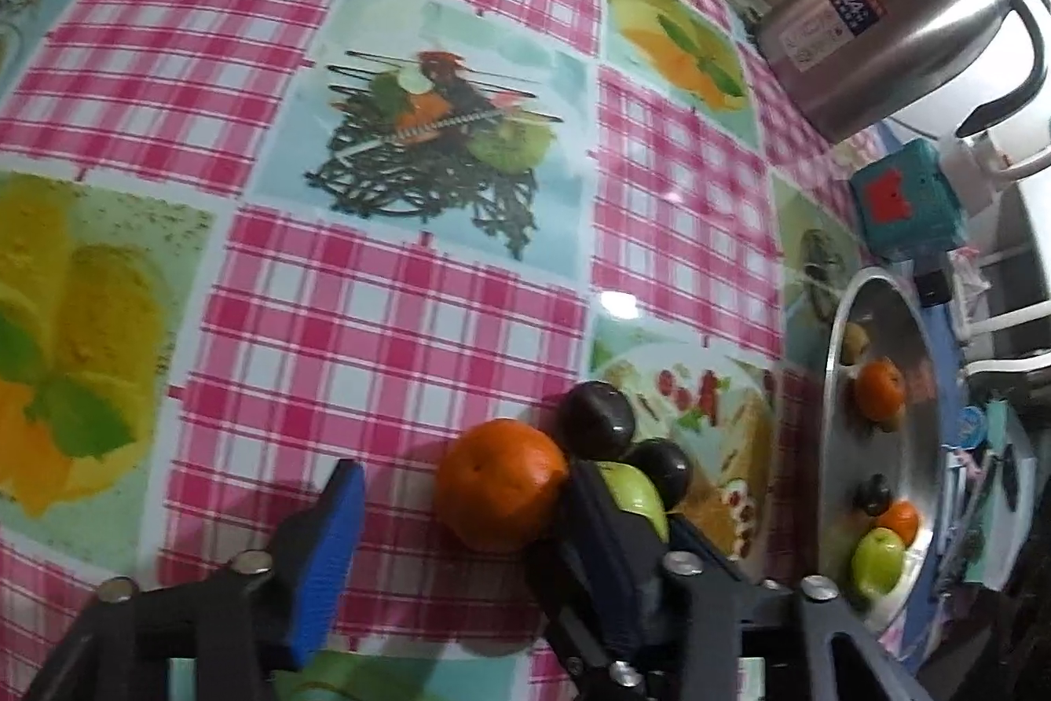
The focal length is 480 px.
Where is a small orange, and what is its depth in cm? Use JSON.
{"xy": [499, 478], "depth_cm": 11.2}
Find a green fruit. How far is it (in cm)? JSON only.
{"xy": [630, 486], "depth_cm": 12.3}
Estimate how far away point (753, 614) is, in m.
0.066
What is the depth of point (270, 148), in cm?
13.9
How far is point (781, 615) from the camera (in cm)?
6.4
